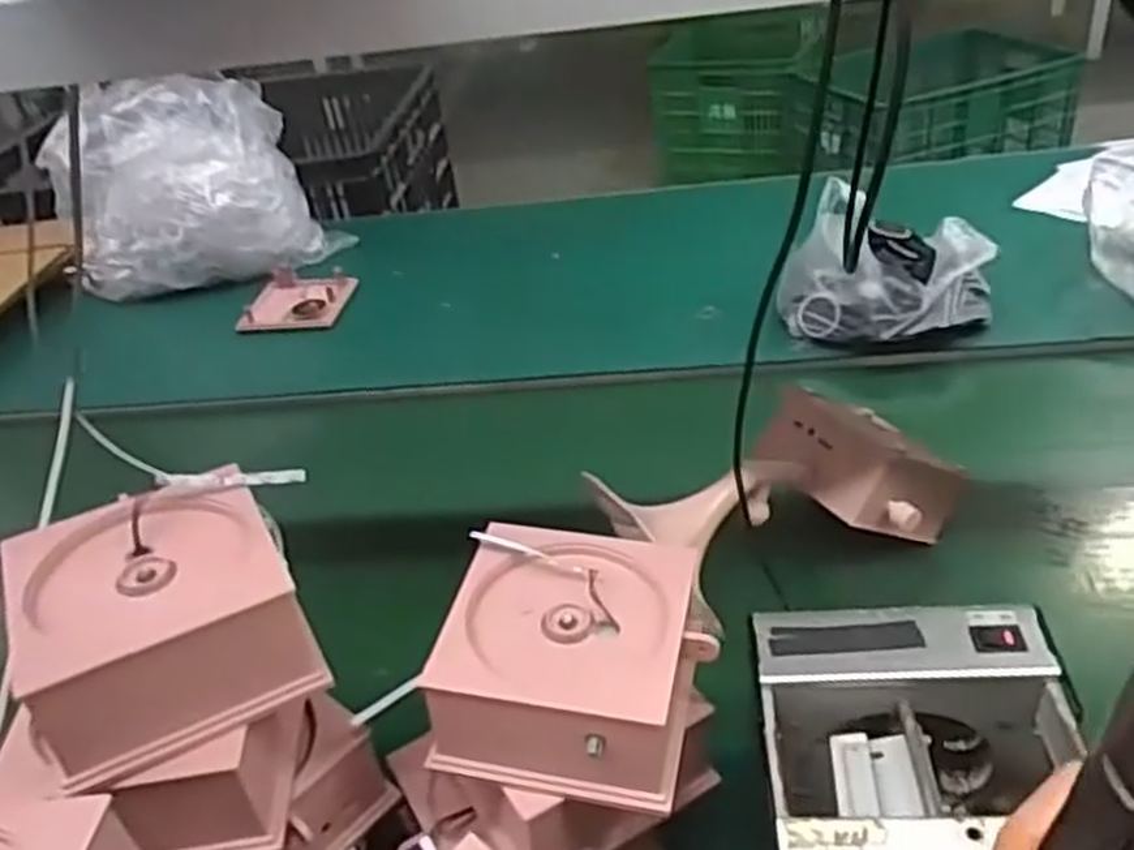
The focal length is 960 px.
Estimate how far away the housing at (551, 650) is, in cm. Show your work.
Edges: (437, 637), (695, 690)
Actual size ≈ 12.1 cm
Size in the image = √((695 - 437)² + (690 - 637)²) = 263 px
Depth = focal length × actual size / size in the image = 960 × 12.1 / 263 = 44.2 cm
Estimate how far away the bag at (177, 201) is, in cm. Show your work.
Edges: (83, 239), (356, 239)
Actual size ≈ 30.8 cm
Size in the image = 356 - 83 = 273 px
Depth = focal length × actual size / size in the image = 960 × 30.8 / 273 = 108.3 cm
